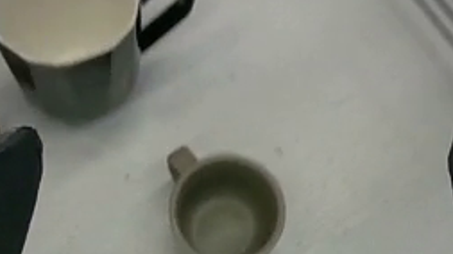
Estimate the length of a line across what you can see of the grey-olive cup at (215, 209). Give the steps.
Real size ≈ 6.7 cm
Edges: (170, 212), (286, 205)
Apparent size = sqrt((286 - 170)^2 + (212 - 205)^2) = 116 px
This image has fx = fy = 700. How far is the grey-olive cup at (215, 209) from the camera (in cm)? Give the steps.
Depth = focal length * real size / apparent size = 700 * 6.7 / 116 = 40.4 cm
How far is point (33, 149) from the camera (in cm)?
15.1
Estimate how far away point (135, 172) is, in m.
0.452
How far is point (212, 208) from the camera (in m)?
0.433
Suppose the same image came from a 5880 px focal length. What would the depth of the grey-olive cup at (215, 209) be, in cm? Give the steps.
Depth = focal length * real size / apparent size = 5880 * 6.7 / 116 = 339.6 cm
